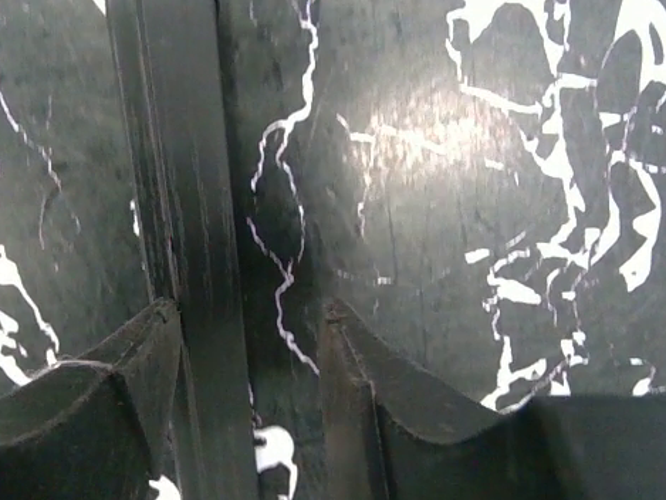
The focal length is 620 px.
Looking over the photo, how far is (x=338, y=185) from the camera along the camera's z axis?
6.14 inches

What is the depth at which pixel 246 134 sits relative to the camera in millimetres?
148

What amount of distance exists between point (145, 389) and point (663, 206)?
0.457 ft

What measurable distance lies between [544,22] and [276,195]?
75mm

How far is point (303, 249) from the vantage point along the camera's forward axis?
16.2cm

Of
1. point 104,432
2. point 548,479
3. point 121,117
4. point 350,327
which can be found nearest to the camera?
point 548,479

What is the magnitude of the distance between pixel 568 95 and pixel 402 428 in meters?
0.112

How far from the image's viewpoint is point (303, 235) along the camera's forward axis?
0.526 feet

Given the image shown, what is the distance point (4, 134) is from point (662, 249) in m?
0.172

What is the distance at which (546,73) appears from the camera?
0.494ft

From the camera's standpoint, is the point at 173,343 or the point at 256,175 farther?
the point at 256,175

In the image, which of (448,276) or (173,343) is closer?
(173,343)

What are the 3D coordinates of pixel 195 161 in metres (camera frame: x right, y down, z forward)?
(-0.034, -0.022, 0.149)

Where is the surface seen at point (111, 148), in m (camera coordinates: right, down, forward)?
(-0.054, -0.025, 0.146)

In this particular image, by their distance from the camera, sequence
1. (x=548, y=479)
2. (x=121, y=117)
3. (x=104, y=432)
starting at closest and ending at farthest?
(x=548, y=479), (x=104, y=432), (x=121, y=117)

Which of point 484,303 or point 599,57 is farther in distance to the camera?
point 484,303

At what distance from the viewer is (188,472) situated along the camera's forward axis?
0.186 m

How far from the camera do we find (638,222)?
0.169 m

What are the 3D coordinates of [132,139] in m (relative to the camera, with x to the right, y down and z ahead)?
(-0.049, -0.027, 0.146)

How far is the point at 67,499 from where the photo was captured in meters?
0.064

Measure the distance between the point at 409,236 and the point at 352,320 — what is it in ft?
0.143

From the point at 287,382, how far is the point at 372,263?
0.043m

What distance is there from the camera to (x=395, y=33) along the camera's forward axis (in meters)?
0.143
